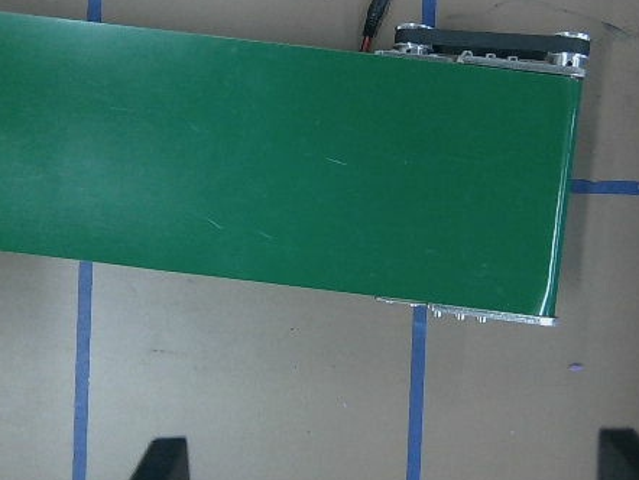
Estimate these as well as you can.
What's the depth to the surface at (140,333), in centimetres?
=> Somewhere near 49.7 cm.
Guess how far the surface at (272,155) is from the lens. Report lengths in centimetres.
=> It's about 42.0 cm away.
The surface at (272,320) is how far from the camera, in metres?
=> Looks like 0.492 m.
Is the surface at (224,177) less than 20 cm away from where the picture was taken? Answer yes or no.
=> no
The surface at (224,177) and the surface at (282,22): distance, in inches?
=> It's about 5.2 in.
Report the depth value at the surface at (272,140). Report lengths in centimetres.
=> 41.9 cm.
